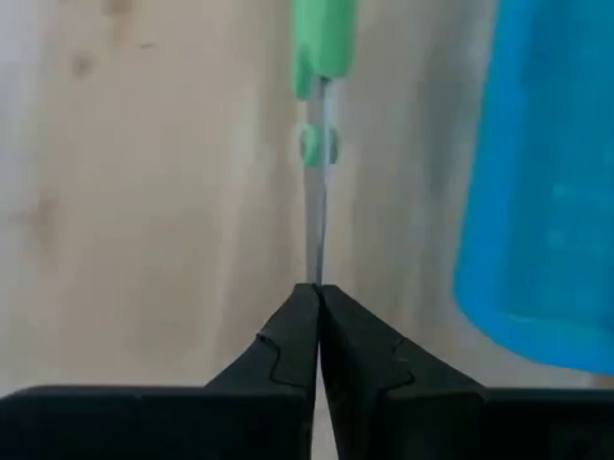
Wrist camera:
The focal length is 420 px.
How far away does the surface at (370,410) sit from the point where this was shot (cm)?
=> Roughly 6.5 centimeters
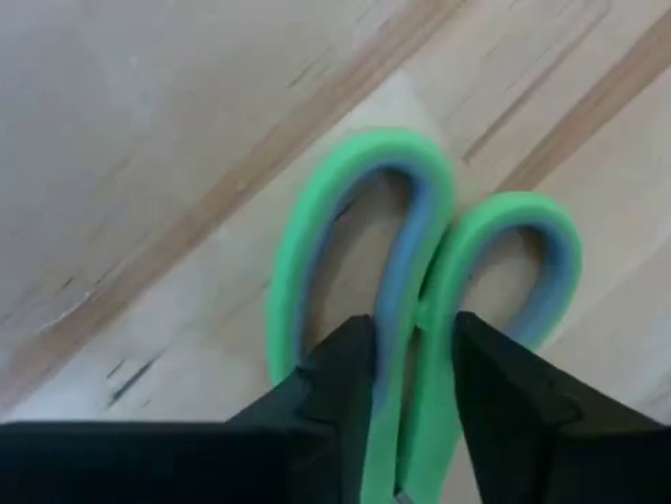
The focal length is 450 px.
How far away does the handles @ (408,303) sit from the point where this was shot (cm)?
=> Roughly 9.2 centimeters
